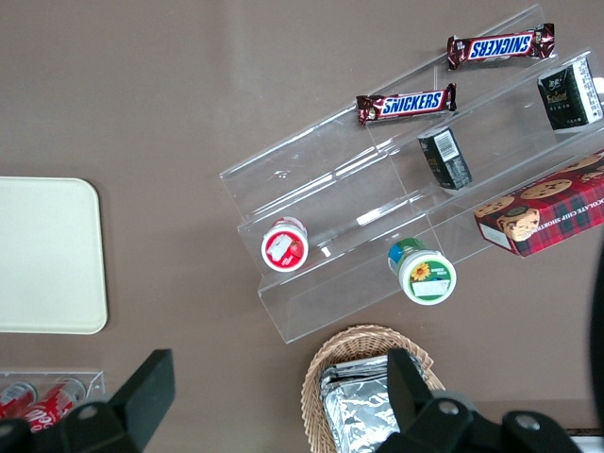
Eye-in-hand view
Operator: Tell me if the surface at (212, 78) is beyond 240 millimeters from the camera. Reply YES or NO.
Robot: YES.
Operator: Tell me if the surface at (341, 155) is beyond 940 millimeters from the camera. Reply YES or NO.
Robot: NO.
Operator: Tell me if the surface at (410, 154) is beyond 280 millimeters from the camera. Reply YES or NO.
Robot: YES.
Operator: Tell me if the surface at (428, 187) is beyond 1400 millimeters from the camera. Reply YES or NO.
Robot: NO.
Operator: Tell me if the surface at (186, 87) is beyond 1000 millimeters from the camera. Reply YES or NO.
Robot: NO.
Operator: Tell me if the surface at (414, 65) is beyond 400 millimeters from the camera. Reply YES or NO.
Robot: YES.
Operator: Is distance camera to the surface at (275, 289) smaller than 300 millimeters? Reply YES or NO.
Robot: NO.
